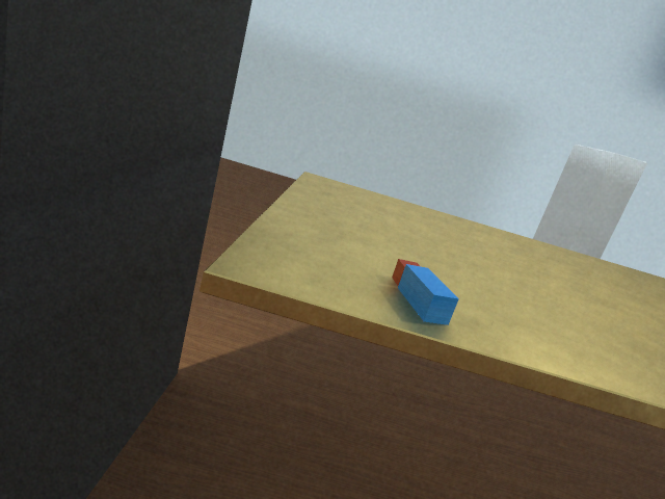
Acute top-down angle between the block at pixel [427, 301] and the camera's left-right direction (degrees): 77
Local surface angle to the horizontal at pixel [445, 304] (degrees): 90
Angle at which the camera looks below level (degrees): 18
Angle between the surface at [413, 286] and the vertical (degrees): 0
